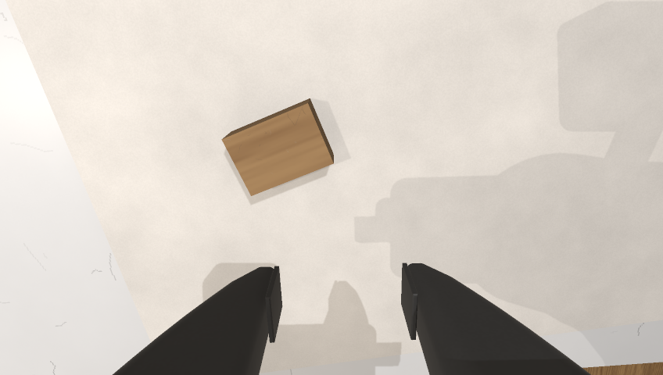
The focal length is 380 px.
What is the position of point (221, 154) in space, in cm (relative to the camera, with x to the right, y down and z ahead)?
(-5.8, -1.7, 19.9)

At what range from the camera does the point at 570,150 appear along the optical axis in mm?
198

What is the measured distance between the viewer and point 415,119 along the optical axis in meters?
0.192

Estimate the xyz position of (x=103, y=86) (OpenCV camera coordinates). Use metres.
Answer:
(-0.113, -0.050, 0.187)

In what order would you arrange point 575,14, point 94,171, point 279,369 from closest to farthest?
point 575,14 → point 94,171 → point 279,369

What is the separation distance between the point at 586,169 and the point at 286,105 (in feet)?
0.531

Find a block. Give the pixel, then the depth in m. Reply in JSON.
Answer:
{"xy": [279, 148], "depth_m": 0.179}

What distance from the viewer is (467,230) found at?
214 mm

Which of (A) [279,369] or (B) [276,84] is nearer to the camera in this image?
(B) [276,84]

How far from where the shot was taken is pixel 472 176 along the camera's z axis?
0.665ft

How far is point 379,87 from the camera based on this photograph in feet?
0.612

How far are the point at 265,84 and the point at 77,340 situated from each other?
205 mm

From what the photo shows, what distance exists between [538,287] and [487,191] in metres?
0.073

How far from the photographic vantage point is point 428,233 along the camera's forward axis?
21.4 centimetres

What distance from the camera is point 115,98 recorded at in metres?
0.189

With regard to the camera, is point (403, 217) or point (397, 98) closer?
point (397, 98)

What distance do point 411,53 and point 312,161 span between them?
70 millimetres

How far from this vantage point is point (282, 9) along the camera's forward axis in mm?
175
